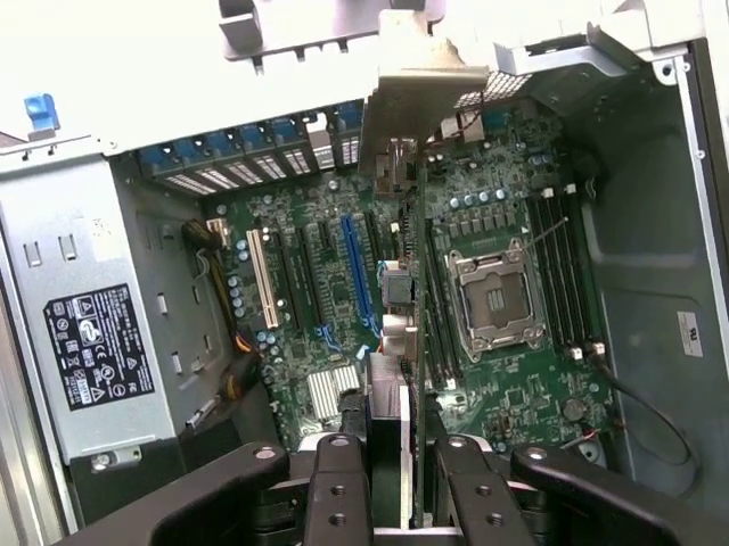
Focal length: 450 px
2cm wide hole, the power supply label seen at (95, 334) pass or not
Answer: No
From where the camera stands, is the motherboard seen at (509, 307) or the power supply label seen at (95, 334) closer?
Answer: power supply label
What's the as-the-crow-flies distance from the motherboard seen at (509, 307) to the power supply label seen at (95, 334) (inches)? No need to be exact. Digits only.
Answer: 13
